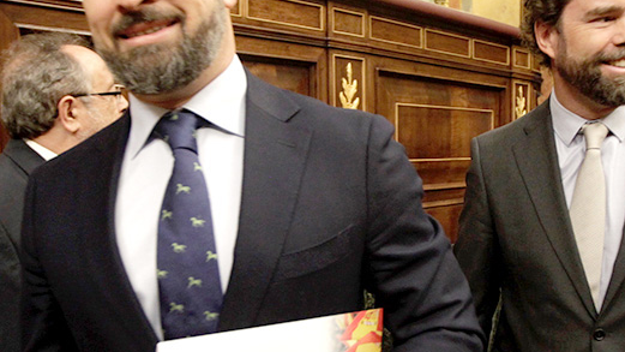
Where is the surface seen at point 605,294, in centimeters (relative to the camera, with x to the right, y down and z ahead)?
(63, 25, 134)

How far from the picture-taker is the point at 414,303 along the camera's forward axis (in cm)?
96

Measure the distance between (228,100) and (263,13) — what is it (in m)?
1.88

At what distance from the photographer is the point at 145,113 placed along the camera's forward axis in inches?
41.5

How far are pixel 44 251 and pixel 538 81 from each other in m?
4.16

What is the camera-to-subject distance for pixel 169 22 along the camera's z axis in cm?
97

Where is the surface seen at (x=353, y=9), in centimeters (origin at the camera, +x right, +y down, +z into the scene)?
(21, -82, 322)

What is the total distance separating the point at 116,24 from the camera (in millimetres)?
976

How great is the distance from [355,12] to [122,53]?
2392 millimetres

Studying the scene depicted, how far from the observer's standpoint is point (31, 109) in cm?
174

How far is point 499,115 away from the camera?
4.19 m

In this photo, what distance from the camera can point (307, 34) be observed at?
2984 mm

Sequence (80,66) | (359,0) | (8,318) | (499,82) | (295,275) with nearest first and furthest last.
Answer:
(295,275)
(8,318)
(80,66)
(359,0)
(499,82)

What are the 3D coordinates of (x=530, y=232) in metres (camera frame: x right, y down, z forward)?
(0.49, 0.13, 1.41)

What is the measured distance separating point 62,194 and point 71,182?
0.08 feet

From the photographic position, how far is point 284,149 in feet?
3.21

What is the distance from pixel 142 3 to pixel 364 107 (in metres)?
2.32

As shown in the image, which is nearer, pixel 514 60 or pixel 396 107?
pixel 396 107

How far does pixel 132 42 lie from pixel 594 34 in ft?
3.33

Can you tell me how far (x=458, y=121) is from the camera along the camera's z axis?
3806 millimetres

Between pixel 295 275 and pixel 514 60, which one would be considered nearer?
pixel 295 275

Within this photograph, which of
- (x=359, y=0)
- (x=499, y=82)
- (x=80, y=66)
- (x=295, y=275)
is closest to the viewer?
(x=295, y=275)
